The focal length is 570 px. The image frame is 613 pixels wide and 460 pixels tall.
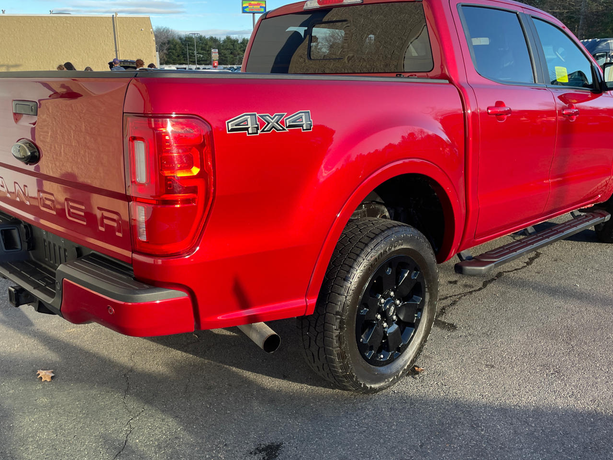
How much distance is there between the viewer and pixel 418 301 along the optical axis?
2.98 metres

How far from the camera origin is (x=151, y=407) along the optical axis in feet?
8.95

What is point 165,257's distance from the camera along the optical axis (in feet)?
6.73

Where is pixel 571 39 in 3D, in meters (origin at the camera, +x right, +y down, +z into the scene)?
(1.94, -1.39, 4.11)

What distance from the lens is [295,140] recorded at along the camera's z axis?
2.20m

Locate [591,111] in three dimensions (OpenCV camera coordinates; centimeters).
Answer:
(204, -85, 403)

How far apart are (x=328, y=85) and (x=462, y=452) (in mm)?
1629

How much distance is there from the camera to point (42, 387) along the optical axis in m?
2.89

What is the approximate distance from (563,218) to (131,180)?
18.6 feet

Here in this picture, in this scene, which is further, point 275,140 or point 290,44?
point 290,44

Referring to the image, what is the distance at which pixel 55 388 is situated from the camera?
288 centimetres

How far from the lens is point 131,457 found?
2372 millimetres

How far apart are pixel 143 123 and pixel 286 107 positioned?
55 centimetres

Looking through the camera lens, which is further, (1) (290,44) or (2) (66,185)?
(1) (290,44)

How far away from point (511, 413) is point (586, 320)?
1.33 metres

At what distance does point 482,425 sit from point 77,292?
183 cm

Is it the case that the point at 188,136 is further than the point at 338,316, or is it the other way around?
the point at 338,316

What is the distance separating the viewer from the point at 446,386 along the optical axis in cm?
290

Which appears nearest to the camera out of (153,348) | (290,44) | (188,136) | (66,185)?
(188,136)

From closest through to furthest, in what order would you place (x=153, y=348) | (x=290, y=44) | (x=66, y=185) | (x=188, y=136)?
(x=188, y=136), (x=66, y=185), (x=153, y=348), (x=290, y=44)

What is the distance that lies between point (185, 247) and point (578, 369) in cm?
225

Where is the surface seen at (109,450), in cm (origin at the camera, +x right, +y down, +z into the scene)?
(-83, 92, 242)

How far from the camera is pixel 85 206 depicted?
228 centimetres
